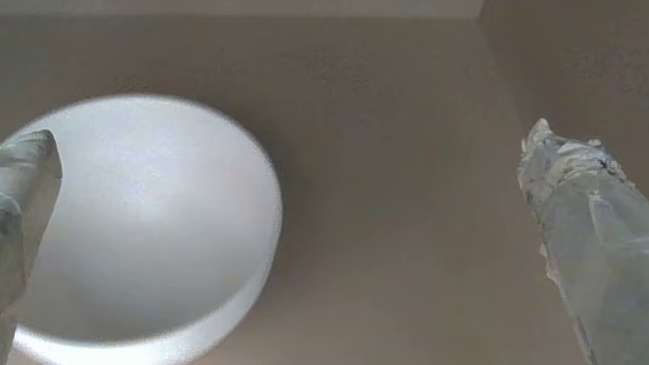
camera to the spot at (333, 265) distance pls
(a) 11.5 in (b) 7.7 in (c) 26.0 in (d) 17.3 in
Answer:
a
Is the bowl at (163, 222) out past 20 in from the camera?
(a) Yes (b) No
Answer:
b
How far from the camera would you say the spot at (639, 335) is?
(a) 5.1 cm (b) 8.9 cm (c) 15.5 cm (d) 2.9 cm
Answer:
b
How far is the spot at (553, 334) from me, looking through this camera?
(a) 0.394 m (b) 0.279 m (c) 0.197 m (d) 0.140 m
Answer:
b
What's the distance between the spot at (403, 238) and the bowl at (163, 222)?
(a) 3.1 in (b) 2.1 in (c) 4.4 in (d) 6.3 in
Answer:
c
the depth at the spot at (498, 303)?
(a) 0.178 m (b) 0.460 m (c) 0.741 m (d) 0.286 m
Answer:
d
